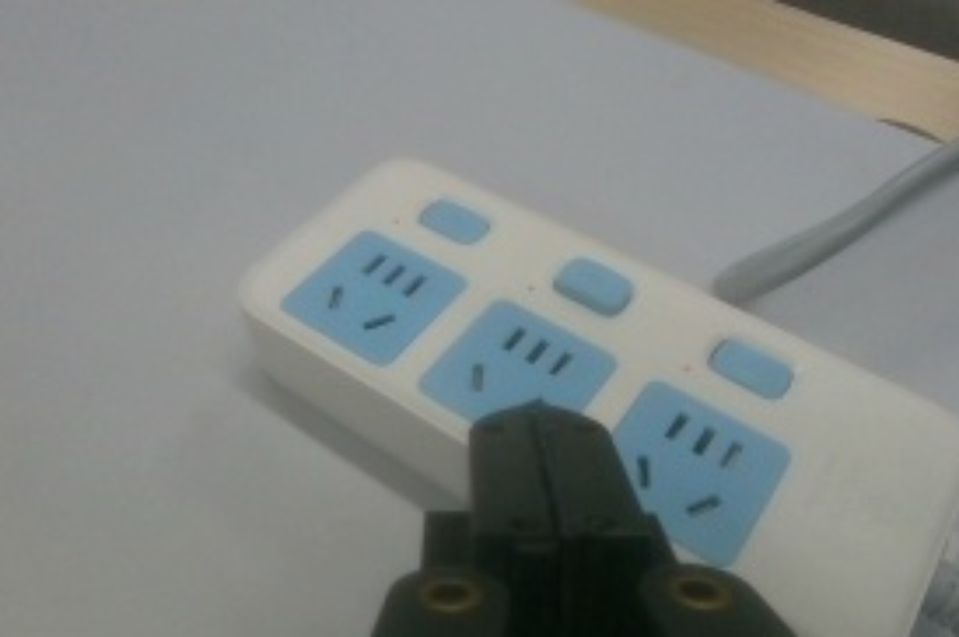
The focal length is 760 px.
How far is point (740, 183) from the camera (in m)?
0.26
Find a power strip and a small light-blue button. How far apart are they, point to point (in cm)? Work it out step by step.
Power strip: pixel (442, 309), depth: about 18.4 cm
Small light-blue button: pixel (593, 285), depth: about 18.5 cm
Difference across the image: about 3.7 cm
Depth difference = 18.5 - 18.4 = 0.1 cm
Straight-line distance = sqrt(difference across the image^2 + depth difference^2) = sqrt(3.7^2 + 0.1^2) = 3.7 cm
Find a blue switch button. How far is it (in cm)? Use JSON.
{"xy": [747, 365], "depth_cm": 17.5}
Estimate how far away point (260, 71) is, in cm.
29.1
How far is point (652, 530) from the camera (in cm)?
8.2
